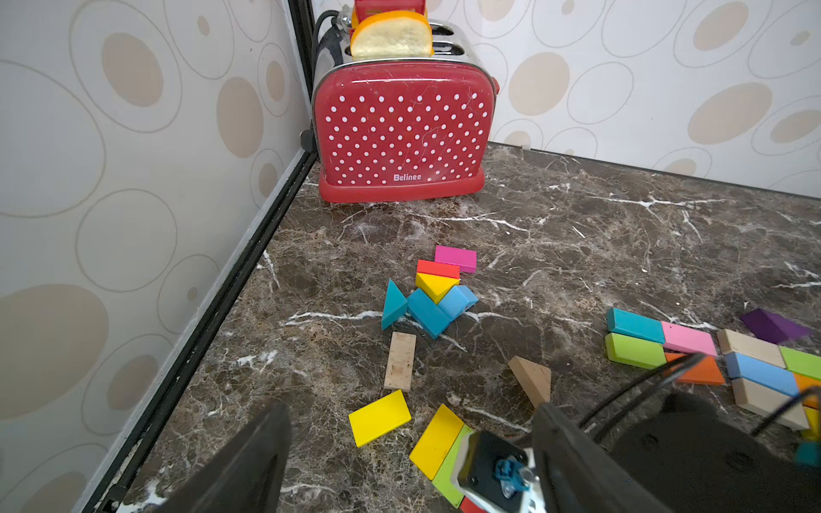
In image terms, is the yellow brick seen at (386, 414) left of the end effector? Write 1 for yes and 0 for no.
1
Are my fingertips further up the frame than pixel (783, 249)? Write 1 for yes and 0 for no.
0.
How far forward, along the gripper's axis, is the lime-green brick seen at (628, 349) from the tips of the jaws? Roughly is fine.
The lime-green brick seen at (628, 349): 20 centimetres.
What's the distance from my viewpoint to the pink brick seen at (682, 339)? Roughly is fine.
About 36 centimetres from the camera.
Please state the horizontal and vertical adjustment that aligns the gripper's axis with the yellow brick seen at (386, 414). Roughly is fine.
The alignment correction needed for the yellow brick seen at (386, 414) in gripper coordinates is 2 centimetres to the left and 19 centimetres down.
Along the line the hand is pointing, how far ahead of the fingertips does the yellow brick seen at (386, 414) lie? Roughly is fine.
14 centimetres along the approach axis.
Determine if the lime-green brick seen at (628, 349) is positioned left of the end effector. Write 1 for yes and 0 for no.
0
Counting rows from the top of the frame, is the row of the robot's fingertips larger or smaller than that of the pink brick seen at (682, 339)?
The row number is larger for the robot's fingertips.
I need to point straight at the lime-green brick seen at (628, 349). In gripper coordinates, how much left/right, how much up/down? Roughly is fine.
Move the gripper 27 centimetres to the right and 17 centimetres down.
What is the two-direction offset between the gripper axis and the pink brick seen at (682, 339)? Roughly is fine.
To line the gripper up with the pink brick seen at (682, 339) in its own frame, it should move 35 centimetres to the right and 16 centimetres down.
